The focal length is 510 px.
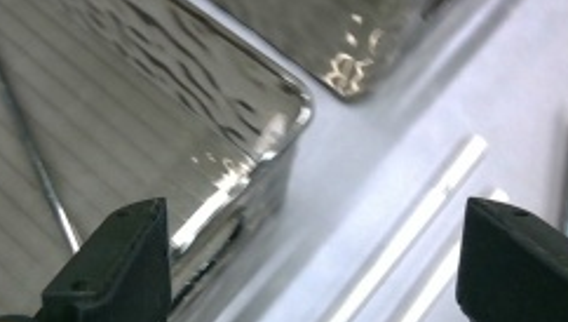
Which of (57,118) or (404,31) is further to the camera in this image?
(57,118)

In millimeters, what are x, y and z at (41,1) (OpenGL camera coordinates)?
(-117, 76, -247)

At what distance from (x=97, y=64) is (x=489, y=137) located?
7.18 inches

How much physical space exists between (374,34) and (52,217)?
0.480 feet

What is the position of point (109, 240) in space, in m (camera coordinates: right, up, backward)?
(-0.029, -0.013, -0.082)

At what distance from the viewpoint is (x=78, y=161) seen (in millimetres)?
217

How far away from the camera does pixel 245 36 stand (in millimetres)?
247

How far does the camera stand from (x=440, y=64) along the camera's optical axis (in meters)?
0.248

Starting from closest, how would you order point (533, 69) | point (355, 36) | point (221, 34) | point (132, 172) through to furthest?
point (221, 34)
point (355, 36)
point (132, 172)
point (533, 69)

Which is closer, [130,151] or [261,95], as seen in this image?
[261,95]

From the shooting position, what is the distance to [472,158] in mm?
230

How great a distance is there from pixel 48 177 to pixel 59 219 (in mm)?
20

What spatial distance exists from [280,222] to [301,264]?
20mm

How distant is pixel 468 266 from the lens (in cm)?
9.8

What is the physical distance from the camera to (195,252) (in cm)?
13.9

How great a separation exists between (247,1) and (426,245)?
5.17 inches

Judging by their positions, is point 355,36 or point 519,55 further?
point 519,55

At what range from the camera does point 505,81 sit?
24.7 cm

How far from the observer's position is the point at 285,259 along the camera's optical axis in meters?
0.207

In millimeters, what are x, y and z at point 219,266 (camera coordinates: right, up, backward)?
(-24, -40, -189)

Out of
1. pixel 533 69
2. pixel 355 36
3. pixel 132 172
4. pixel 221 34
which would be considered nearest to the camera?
pixel 221 34

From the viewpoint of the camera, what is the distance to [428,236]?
21.5 cm
